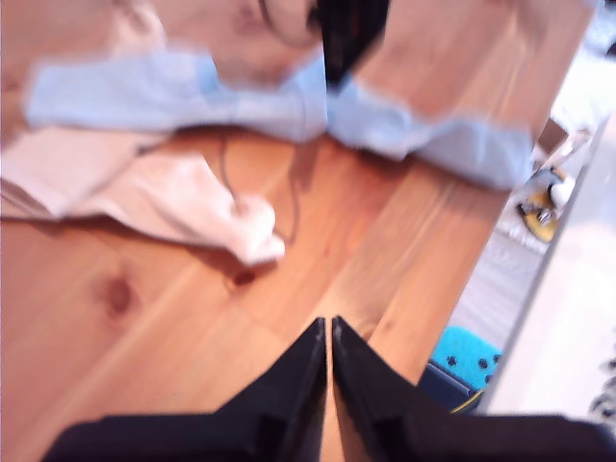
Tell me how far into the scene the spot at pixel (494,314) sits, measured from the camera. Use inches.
48 in
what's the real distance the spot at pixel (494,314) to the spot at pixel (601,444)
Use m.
1.27 m
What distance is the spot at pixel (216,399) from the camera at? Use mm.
327 mm
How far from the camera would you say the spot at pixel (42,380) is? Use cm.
33 cm
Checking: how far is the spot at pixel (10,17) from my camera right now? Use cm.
55 cm
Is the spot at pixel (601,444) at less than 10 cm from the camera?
yep
